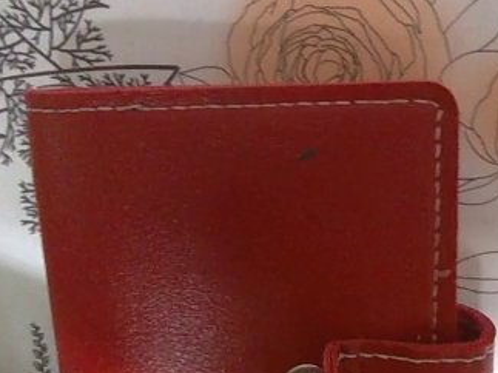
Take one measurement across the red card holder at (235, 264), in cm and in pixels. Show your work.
True size ≈ 7.4 cm
Edge pixels: (49, 296), (457, 239)
Size in pixels = √((457 - 49)² + (296 - 239)²) = 412 px
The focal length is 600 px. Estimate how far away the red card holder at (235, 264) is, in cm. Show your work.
Distance = focal length · true size / size in pixels = 600 · 7.4 / 412 = 10.8 cm
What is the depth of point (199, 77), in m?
0.114
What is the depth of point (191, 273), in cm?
10.4
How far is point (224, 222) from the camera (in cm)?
10.1
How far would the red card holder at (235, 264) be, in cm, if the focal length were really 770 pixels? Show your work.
Distance = focal length · true size / size in pixels = 770 · 7.4 / 412 = 13.8 cm
